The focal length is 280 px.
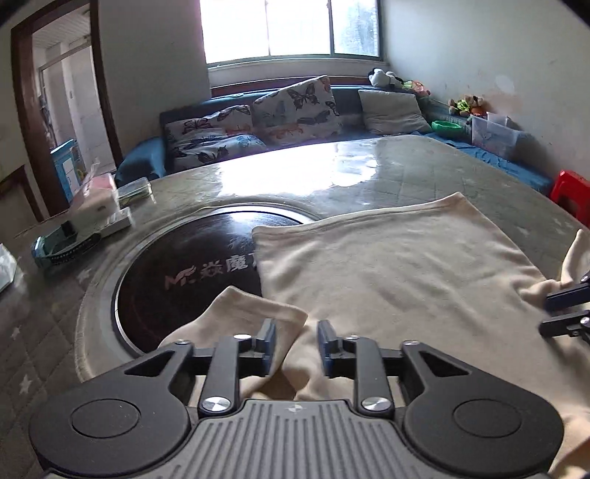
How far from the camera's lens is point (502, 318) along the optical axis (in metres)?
0.18

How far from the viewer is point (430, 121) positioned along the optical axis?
207.4cm

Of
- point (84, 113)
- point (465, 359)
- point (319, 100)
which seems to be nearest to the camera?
point (465, 359)

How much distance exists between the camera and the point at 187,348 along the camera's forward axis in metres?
0.10

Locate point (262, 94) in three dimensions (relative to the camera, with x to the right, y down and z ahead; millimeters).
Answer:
(-246, -1208, 1745)

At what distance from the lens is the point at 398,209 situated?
0.32 meters

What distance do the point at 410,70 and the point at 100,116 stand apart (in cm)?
413.5

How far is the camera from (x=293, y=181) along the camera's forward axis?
42.4cm

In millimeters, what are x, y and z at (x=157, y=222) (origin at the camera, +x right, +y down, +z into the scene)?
(-201, -54, 359)

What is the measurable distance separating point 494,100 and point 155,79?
265.3cm

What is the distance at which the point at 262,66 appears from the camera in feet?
7.13

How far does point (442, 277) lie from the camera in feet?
0.74

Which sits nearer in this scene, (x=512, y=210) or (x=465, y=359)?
(x=465, y=359)

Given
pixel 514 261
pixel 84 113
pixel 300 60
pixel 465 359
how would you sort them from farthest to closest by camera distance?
pixel 84 113 → pixel 300 60 → pixel 514 261 → pixel 465 359

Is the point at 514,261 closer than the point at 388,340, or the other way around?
the point at 388,340

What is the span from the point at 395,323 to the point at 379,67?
3359mm

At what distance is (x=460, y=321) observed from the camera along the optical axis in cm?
18.8

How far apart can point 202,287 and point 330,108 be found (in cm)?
199.7

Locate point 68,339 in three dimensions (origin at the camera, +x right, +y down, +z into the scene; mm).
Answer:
(-228, 80, 196)

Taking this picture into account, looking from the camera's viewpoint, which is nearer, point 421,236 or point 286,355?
point 286,355

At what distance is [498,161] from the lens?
141.3 cm

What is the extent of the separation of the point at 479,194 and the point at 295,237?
328 millimetres

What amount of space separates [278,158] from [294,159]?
0.03m
